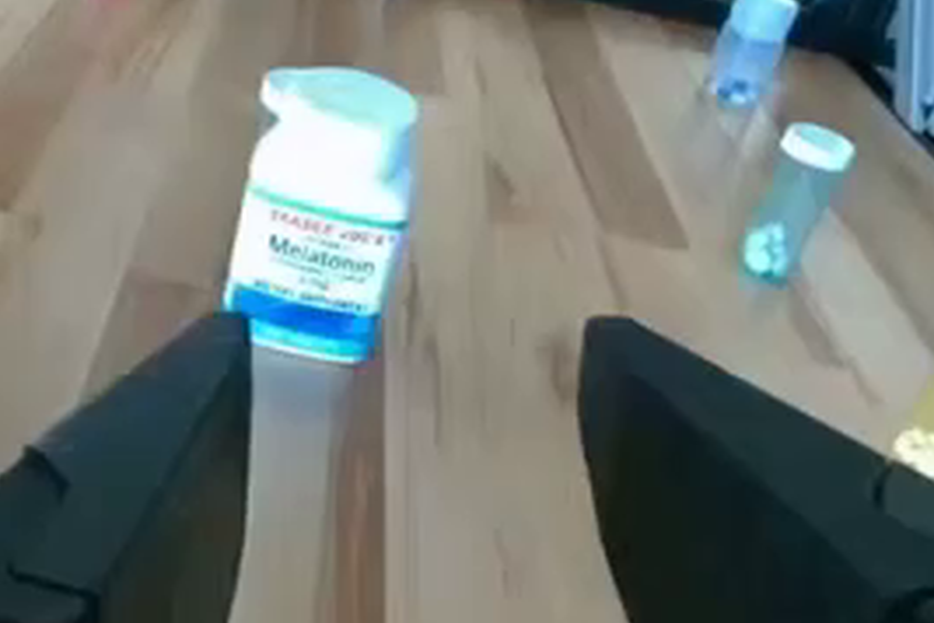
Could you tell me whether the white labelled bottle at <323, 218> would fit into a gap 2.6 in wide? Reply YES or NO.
YES.

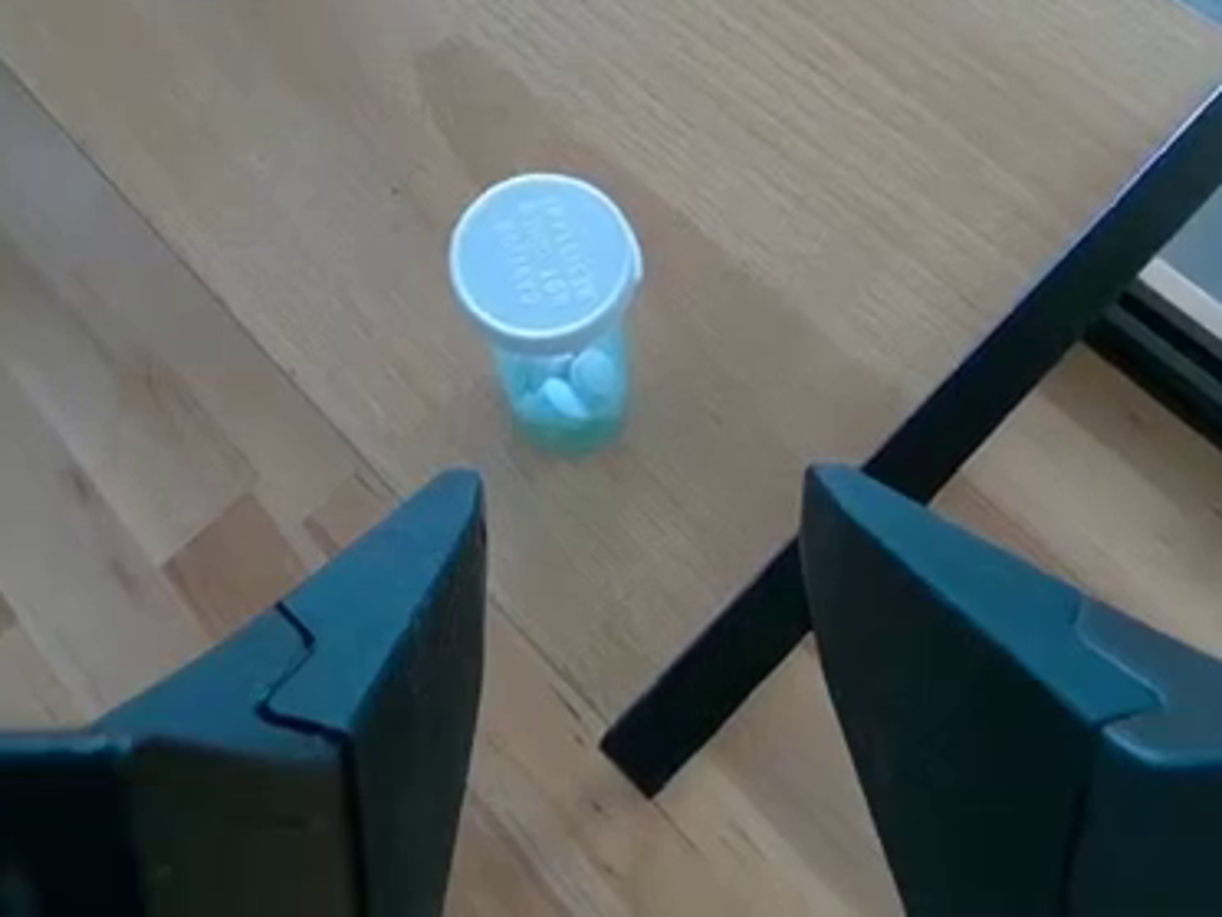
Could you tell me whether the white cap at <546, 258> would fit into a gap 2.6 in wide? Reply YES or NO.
YES.

